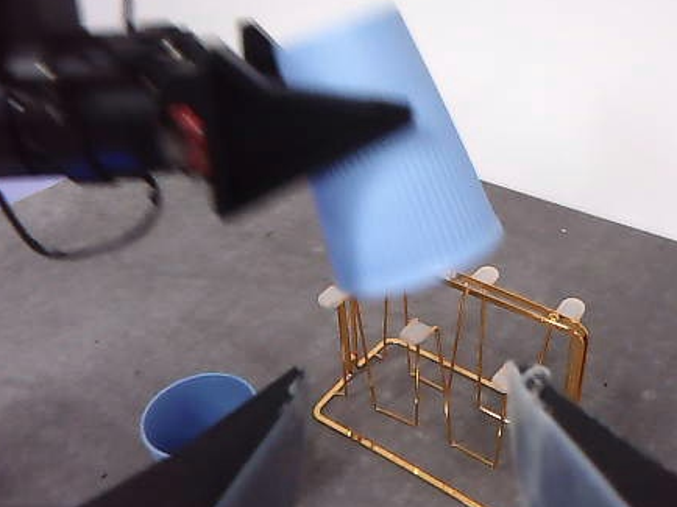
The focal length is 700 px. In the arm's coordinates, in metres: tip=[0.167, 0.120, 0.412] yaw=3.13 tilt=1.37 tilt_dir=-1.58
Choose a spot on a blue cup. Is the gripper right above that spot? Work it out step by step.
Blue cup: at (390, 167)
Where the gripper would land: below the picture
Gap right in the picture ≈ -0.012 m
Gap up in the picture ≈ 0.181 m
Picture right, in the arm's axes = (cos(yaw), sin(yaw)) = (cos(3.13), sin(3.13)) = (-1.000, 0.012)
Picture up, in the arm's axes = (-sin(yaw), cos(yaw)) = (-0.012, -1.000)
Move = gap right · picture right + gap up · picture up = -0.012 · (-1.000, 0.012) + 0.181 · (-0.012, -1.000) = (0.010, -0.181) m
Target = tip + move = (0.167, 0.120) + (0.010, -0.181) = (0.177, -0.061) m
Distance to move = √(0.010² + (-0.181)²) = 0.181 m
Lined up (within 0.02 m)? 0.181 ≥ 0.02, so no
